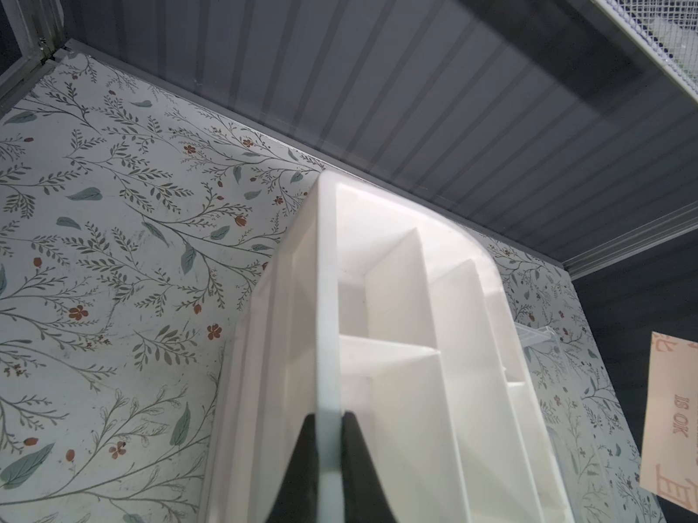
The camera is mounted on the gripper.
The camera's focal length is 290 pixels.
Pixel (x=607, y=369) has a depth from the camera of 29.3 in.
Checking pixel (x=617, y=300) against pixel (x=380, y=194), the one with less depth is pixel (x=380, y=194).
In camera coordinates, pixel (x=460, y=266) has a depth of 9.0 in.
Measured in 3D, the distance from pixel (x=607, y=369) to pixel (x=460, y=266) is 30.6 in.
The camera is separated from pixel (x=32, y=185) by 11.7 in.
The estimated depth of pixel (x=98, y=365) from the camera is 10.4 in.
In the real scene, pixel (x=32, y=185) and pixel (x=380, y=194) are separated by 15.3 in, point to point.
